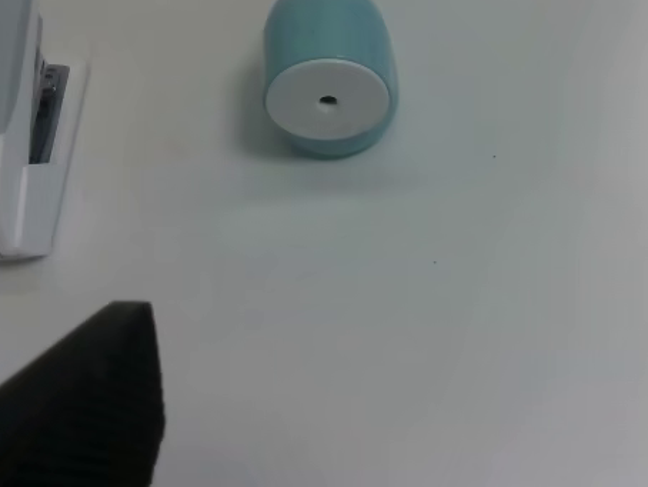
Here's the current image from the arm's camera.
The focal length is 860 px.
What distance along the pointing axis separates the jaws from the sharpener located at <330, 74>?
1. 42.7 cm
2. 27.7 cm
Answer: 2.
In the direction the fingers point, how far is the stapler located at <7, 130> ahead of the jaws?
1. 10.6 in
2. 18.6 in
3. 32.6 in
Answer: 1.
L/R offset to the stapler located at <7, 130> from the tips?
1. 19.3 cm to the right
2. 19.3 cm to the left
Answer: 2.
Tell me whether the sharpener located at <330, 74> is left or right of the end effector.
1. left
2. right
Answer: 1.
